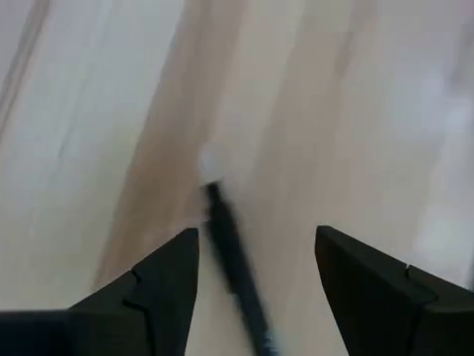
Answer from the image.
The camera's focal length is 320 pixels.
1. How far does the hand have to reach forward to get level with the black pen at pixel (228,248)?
1.4 centimetres
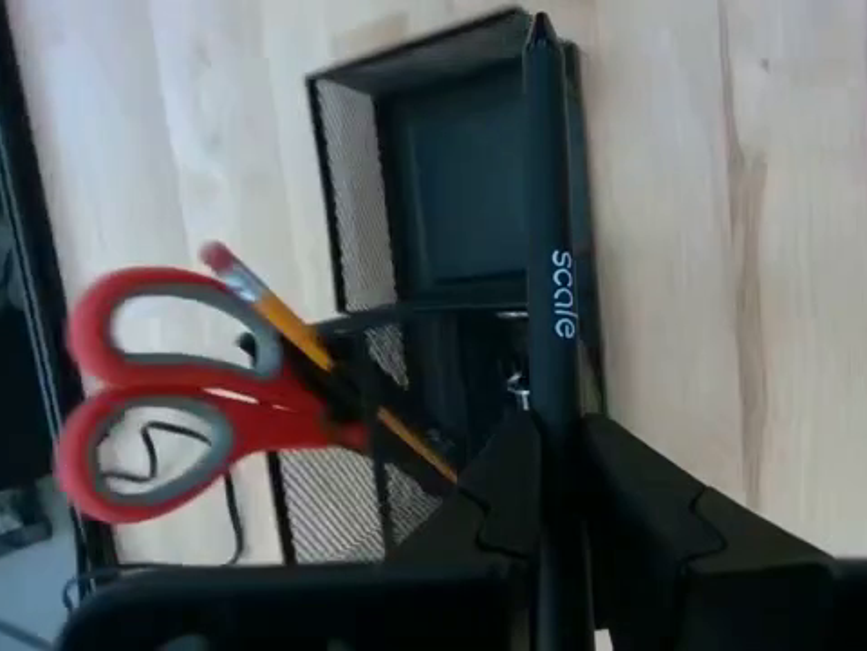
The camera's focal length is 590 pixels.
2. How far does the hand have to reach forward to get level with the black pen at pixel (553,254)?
0.6 centimetres
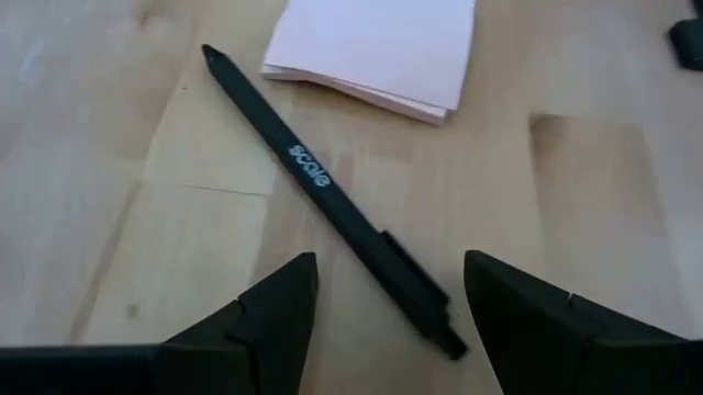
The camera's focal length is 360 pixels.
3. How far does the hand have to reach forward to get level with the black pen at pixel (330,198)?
0.5 centimetres
